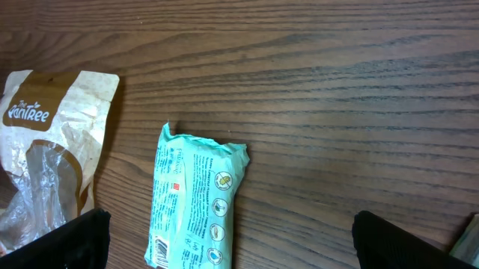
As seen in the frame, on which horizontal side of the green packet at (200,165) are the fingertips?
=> right
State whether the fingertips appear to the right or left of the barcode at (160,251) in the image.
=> right
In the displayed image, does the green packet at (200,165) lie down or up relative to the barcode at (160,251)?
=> up
